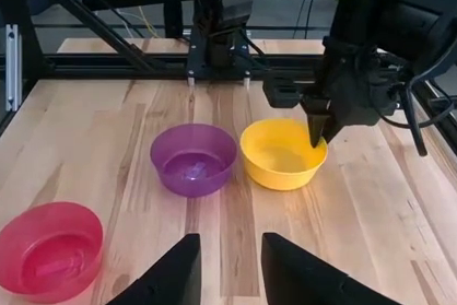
[request] What gripper opening do I need for the yellow bowl located at (284, 161)? Tell me briefly.
[reply] About 11.6 cm across.
[request] How much jaw opening does the purple bowl located at (194, 148) require? Tell me briefly.
[reply] Just about 11.6 cm.
[request] Of the two, the pink-red bowl located at (46, 246) and the purple bowl located at (194, 148), which is closest to the camera? Answer in a sentence.
[reply] The closer one is the pink-red bowl.
[request] Camera-to-yellow bowl located at (284, 161) range? Tell me briefly.
[reply] Looks like 52.5 cm.
